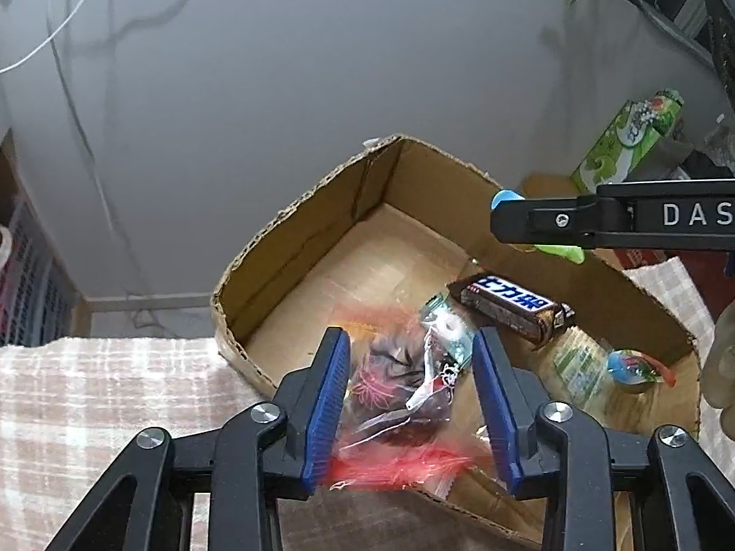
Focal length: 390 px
The dark chocolate bar located at x=509, y=308 has a width of 0.027 m.
The open cardboard box located at x=298, y=234 has a depth from the camera of 0.193 m.
From where the picture was taken, the dark chocolate bar located at x=509, y=308 is about 0.221 m away.
